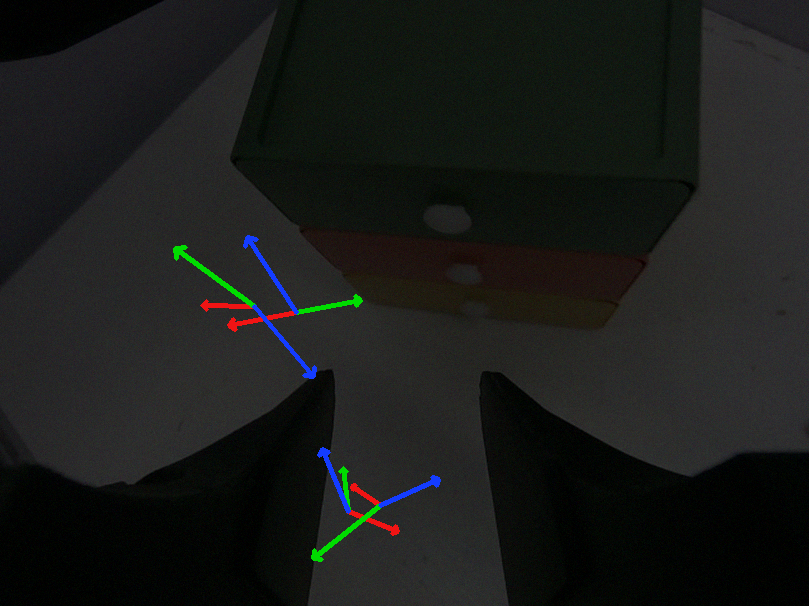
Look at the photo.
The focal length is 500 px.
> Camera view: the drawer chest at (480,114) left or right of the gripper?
right
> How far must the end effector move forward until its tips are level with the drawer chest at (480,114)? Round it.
11 centimeters
